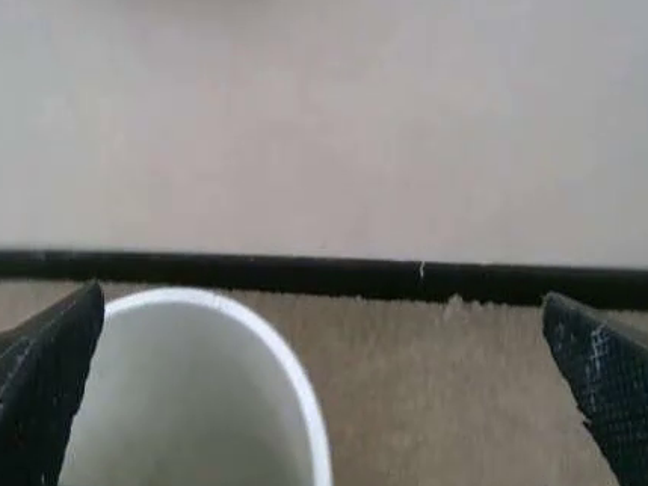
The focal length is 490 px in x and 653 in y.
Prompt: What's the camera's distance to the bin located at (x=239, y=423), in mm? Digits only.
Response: 436

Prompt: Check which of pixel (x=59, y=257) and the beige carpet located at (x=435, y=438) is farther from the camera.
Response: pixel (x=59, y=257)

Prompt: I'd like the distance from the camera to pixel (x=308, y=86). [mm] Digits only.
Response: 559

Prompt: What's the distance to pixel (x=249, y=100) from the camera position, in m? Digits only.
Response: 0.576

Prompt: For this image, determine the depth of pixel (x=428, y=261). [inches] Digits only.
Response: 26.8

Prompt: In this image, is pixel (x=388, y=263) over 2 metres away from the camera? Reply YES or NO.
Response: NO.

